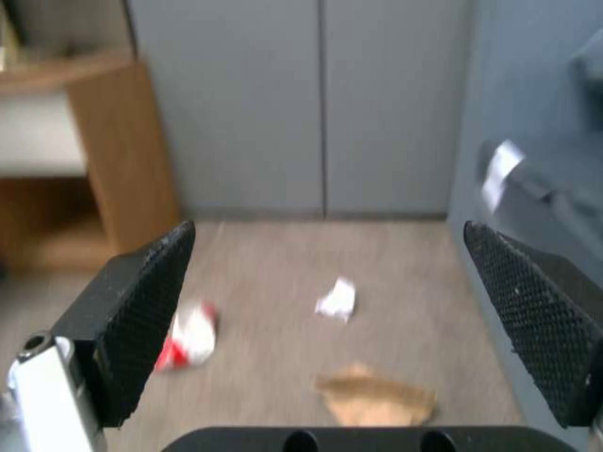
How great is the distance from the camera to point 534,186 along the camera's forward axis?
0.505 meters

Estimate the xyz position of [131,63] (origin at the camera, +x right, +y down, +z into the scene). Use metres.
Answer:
(-0.499, -0.349, 0.872)

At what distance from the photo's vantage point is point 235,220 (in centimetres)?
111.5

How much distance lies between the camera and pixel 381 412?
1.836 feet

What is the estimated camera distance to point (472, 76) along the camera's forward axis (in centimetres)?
79.7

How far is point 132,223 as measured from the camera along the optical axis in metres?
0.882

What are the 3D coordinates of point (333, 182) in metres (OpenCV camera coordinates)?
(0.102, -0.110, 1.068)

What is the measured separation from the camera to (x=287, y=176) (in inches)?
42.11

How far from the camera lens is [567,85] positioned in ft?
2.236

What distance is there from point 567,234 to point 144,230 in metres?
1.006

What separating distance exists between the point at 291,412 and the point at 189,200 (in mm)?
764

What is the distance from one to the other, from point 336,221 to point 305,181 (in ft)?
0.502

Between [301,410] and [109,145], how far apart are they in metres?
0.689

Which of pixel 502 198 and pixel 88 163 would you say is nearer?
pixel 502 198

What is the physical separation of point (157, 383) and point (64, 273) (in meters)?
0.538

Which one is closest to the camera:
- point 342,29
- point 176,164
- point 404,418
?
point 404,418

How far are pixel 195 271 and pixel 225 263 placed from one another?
87 mm

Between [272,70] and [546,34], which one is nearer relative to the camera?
[546,34]

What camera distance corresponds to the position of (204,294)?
84.0cm

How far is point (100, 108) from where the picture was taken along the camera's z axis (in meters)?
0.758

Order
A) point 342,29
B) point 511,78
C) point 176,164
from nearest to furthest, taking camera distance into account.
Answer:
point 511,78 → point 342,29 → point 176,164

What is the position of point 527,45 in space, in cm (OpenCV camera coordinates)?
(49.0, -29.5, 66.9)

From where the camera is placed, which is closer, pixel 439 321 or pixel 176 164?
pixel 439 321
